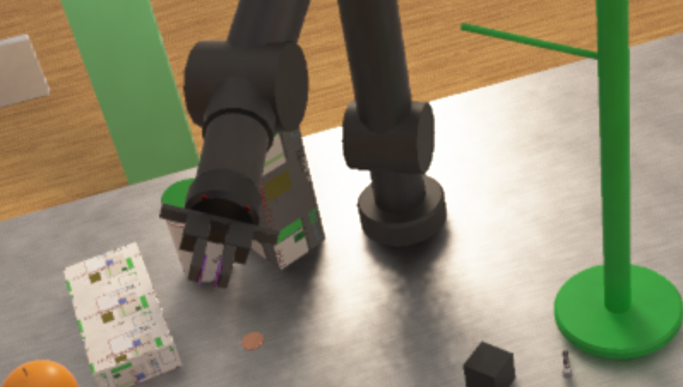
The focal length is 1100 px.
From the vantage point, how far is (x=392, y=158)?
121.5 cm

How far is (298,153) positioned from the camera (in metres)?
1.23

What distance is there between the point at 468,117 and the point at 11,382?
677 mm

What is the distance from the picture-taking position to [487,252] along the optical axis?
49.31 inches

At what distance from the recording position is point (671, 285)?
3.750ft

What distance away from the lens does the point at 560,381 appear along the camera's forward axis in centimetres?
108.7

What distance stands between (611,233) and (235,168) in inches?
15.46

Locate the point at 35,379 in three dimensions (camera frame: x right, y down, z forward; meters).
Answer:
(-0.307, 0.187, 1.114)

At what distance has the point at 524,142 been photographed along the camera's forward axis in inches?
55.18

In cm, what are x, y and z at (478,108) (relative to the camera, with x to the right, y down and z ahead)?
(18.4, -11.4, 147.8)

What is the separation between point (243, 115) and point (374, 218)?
1.241ft

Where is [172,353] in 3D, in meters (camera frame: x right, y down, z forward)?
(-0.181, 0.171, 1.180)

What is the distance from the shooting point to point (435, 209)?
4.185 ft

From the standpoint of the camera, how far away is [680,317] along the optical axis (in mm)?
1107

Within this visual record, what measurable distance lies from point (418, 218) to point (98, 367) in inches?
15.38

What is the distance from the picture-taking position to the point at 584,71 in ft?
4.94
